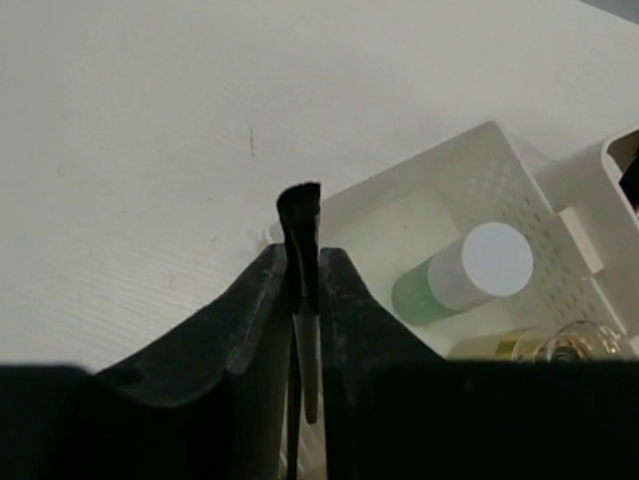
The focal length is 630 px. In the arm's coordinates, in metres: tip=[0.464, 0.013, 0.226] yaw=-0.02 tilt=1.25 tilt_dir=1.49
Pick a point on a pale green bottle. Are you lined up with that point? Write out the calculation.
Pale green bottle: pixel (464, 271)
Where the gripper would land if lowered straight down: (252, 353)
Error right in the image ≈ 0.073 m
Error up in the image ≈ 0.019 m
Image right, in the arm's axes = (cos(yaw), sin(yaw)) = (cos(-0.02), sin(-0.02)) = (1.000, -0.020)
Image up, in the arm's axes = (-sin(yaw), cos(yaw)) = (0.020, 1.000)
Move = error right × image right + error up × image up = 0.073 × (1.000, -0.020) + 0.019 × (0.020, 1.000) = (0.073, 0.018) m
Goal = tip + move = (0.464, 0.013) + (0.073, 0.018) = (0.537, 0.031) m
Length of the move = √(0.073² + 0.018²) = 0.075 m
Lined up (within 0.02 m)? 0.075 ≥ 0.02, so no
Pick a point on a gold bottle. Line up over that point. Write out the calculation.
Gold bottle: pixel (528, 345)
Where the gripper would land if lowered straight down: (252, 353)
Error right in the image ≈ 0.110 m
Error up in the image ≈ -0.005 m
Image right, in the arm's axes = (cos(yaw), sin(yaw)) = (cos(-0.02), sin(-0.02)) = (1.000, -0.020)
Image up, in the arm's axes = (-sin(yaw), cos(yaw)) = (0.020, 1.000)
Move = error right × image right + error up × image up = 0.110 × (1.000, -0.020) + (-0.005) × (0.020, 1.000) = (0.110, -0.007) m
Goal = tip + move = (0.464, 0.013) + (0.110, -0.007) = (0.574, 0.006) m
Length of the move = √(0.110² + (-0.007)²) = 0.110 m
Already lined up (within 0.02 m)? 0.110 ≥ 0.02, so no
